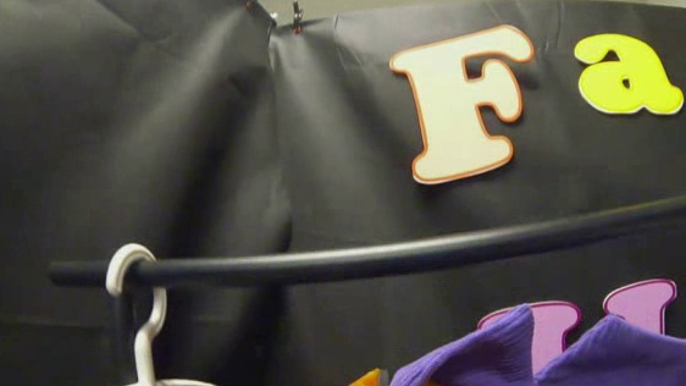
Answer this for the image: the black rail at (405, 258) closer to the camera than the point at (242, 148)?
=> yes
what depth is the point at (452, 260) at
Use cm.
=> 16.6
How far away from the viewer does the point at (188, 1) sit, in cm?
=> 51.5
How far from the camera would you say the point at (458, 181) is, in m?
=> 0.598
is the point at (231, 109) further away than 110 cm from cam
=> no
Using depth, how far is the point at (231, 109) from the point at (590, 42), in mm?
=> 720
